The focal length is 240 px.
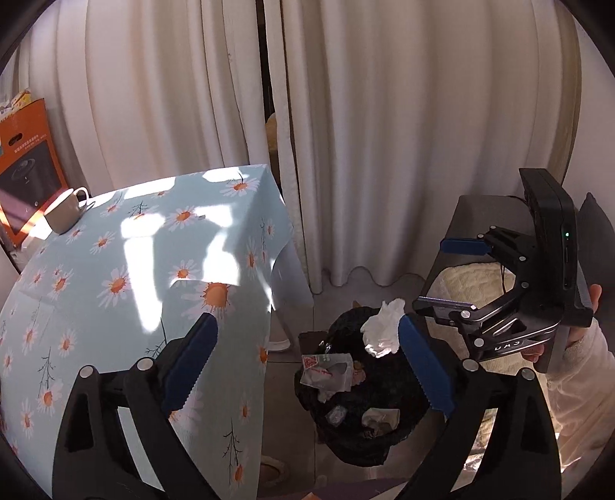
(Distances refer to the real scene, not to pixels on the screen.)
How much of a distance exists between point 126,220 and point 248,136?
484 mm

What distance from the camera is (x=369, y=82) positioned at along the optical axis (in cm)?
58.3

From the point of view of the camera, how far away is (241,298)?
238 mm

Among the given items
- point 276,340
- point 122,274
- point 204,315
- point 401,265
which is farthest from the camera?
point 401,265

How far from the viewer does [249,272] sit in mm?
279

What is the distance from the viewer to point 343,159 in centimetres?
70.7

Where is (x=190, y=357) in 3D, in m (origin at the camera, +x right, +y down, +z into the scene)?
(-0.047, 0.044, 0.081)

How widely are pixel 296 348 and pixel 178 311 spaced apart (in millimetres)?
760

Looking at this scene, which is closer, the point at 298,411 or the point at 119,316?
the point at 119,316

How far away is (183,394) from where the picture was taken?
2.76 inches

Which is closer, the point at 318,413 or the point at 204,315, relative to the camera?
the point at 204,315

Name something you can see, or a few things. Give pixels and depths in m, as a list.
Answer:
- bin [404, 389]: 0.439 m
- cushion [461, 277]: 0.608 m

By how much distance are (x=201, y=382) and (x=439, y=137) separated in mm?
869

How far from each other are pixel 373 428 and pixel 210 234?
49.3 cm

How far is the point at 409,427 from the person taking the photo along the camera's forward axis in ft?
0.95

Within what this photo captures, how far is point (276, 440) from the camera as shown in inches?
23.54

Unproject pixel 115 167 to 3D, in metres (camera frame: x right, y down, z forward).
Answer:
(-0.788, -0.344, 0.692)

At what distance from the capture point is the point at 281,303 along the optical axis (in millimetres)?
638
